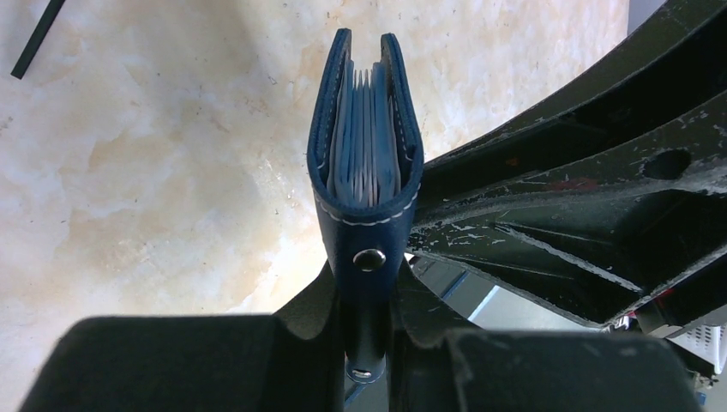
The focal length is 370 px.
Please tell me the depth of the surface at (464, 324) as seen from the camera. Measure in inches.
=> approx. 3.0 in
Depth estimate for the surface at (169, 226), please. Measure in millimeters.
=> approx. 184 mm
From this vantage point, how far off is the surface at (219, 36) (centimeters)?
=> approx. 18.0 cm
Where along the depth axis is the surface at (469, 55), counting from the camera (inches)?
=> approx. 12.4 in
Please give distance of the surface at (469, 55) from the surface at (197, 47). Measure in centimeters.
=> approx. 22.4 cm
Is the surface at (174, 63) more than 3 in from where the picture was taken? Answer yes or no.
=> yes
